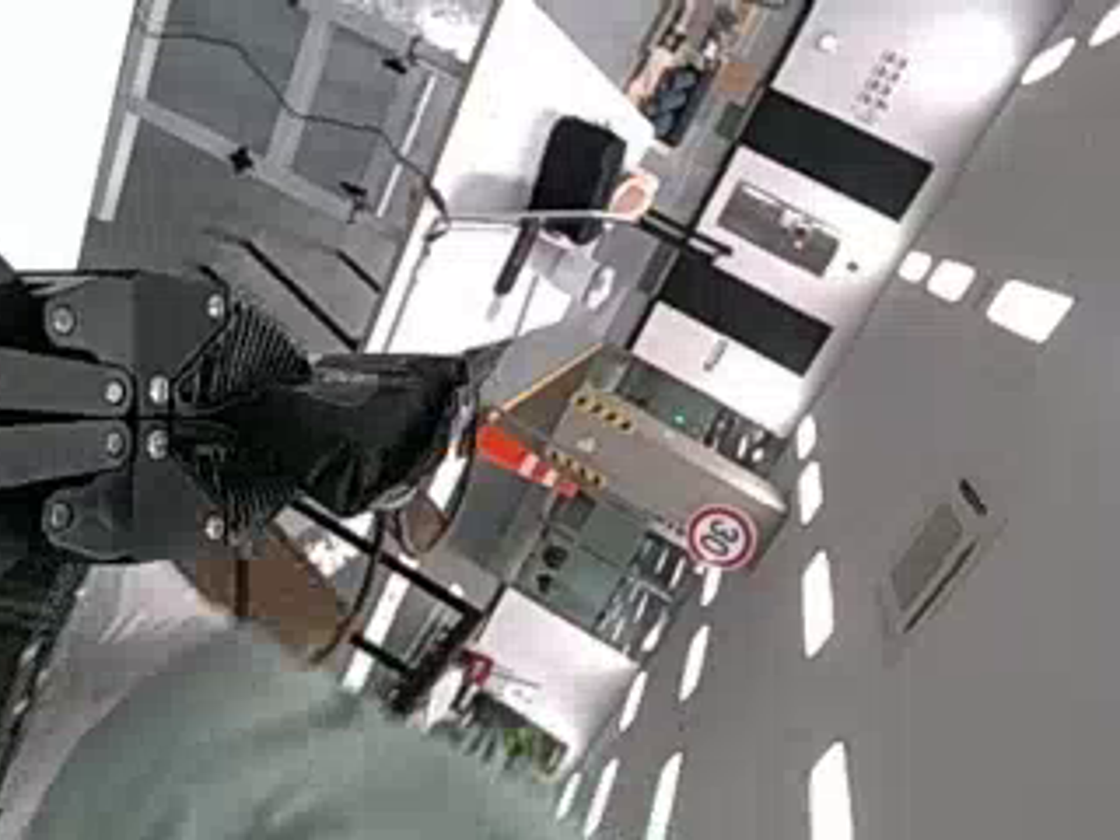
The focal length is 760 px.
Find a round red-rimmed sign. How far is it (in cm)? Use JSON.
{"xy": [722, 533], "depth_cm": 490.4}
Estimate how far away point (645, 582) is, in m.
9.07
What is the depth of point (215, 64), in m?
1.52
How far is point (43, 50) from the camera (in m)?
0.40
